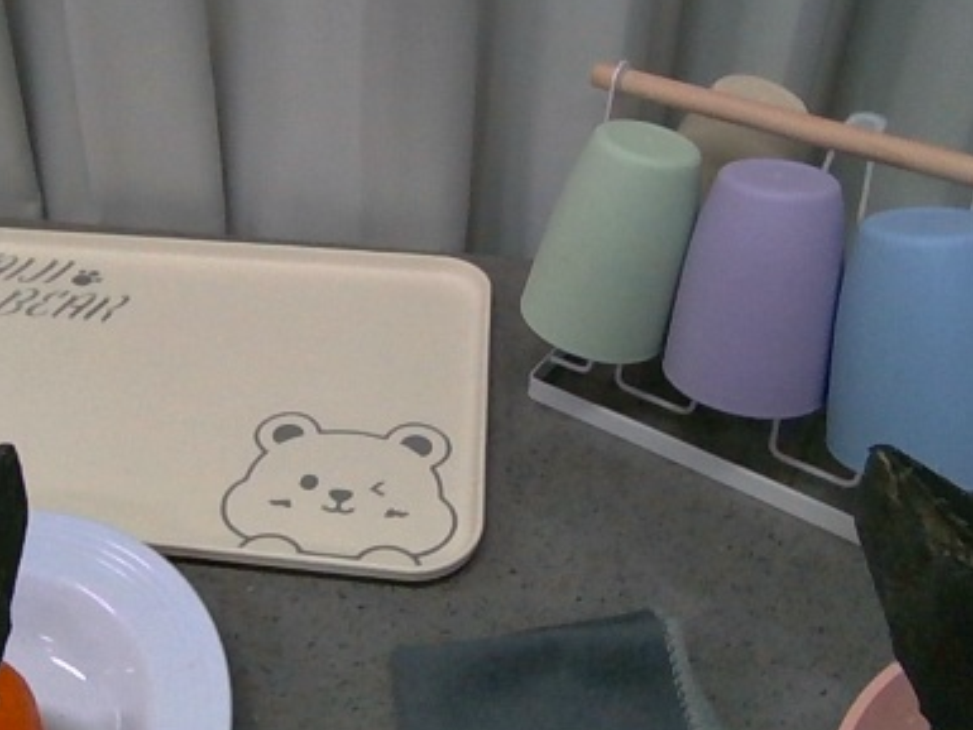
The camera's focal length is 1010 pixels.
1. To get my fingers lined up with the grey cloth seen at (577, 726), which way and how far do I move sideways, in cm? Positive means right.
8.4
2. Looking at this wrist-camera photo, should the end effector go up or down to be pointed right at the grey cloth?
down
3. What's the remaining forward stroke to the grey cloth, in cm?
16.7
